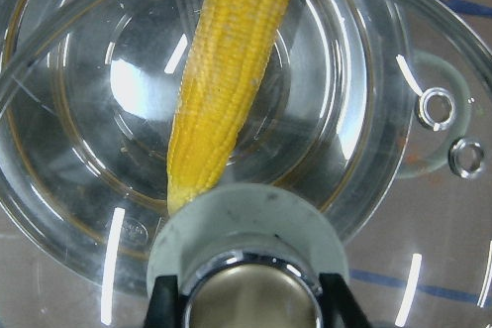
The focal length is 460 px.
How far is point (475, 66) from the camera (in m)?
0.181
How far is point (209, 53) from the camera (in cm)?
27.4
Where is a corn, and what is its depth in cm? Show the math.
Pixel: (226, 84)
Endpoints: (183, 77), (256, 96)
Span in the image = √((256 - 183)² + (96 - 77)²) = 75 px
True span ≈ 4.7 cm
Depth = focal length × true span / span in the image = 460 × 4.7 / 75 = 28.8 cm
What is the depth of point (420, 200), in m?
0.390
